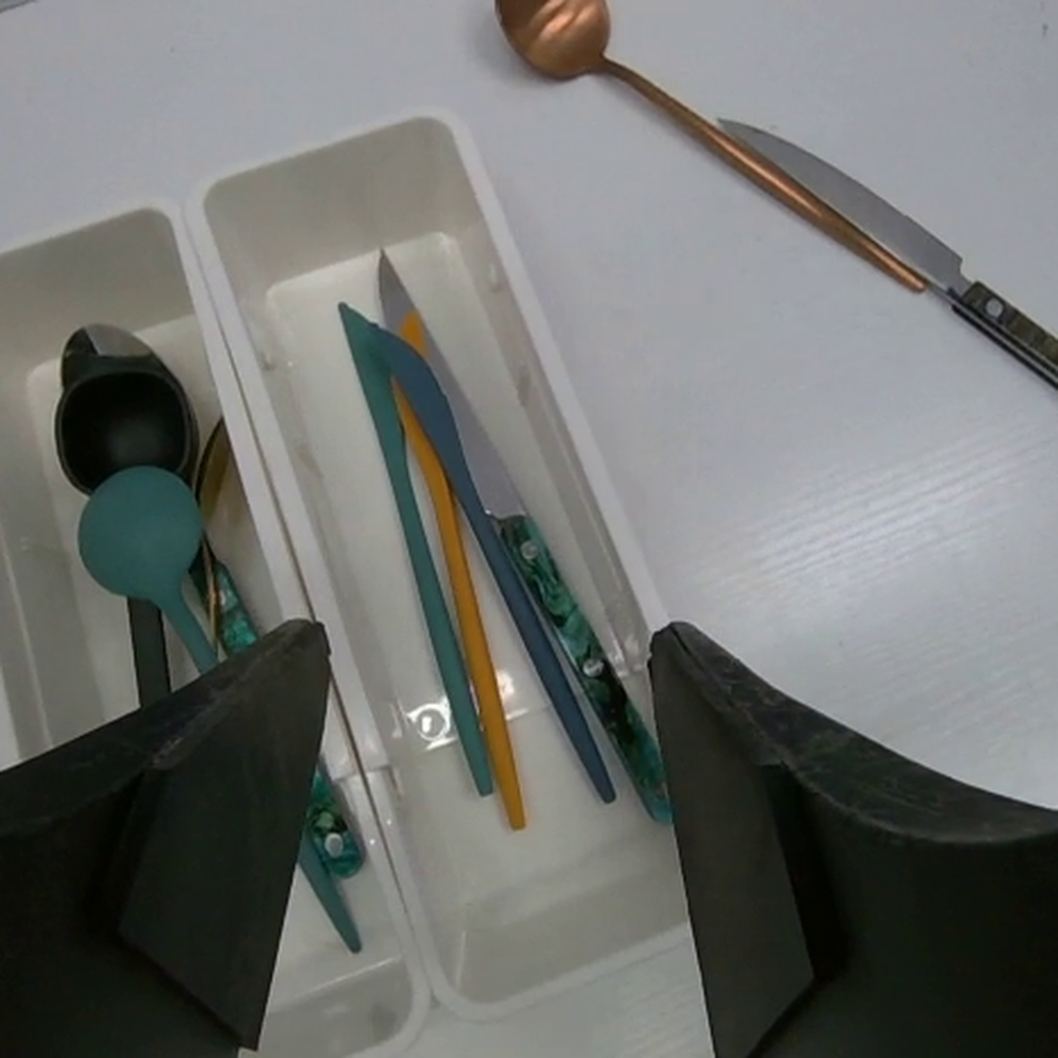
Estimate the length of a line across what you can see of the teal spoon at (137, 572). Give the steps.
Physical size ~ 3.2 cm
Edge pixels: (93, 578), (192, 566)
Apparent size = sqrt((192 - 93)**2 + (578 - 566)**2) = 100 px
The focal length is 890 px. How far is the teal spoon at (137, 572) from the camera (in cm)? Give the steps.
Depth = focal length * physical size / apparent size = 890 * 3.2 / 100 = 28.5 cm
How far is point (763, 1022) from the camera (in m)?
0.080
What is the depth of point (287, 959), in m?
0.291
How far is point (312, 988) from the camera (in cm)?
28.7
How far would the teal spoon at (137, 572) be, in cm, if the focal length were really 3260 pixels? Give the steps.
Depth = focal length * physical size / apparent size = 3260 * 3.2 / 100 = 104.3 cm
